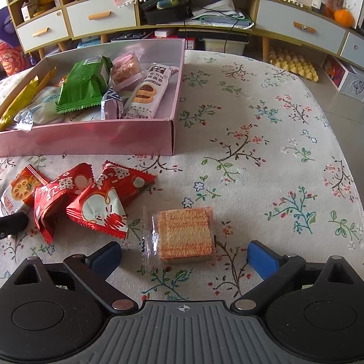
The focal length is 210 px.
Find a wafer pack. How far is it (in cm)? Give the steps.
Pixel: (182, 235)
Edge pixels: (176, 209), (181, 262)
Size in pixels = sqrt((181 - 176)**2 + (262 - 209)**2) = 53 px
Actual size ~ 3.7 cm
Depth = focal length * actual size / size in pixels = 210 * 3.7 / 53 = 14.7 cm
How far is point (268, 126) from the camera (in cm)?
21.5
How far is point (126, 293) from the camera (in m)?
0.14
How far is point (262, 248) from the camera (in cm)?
11.3
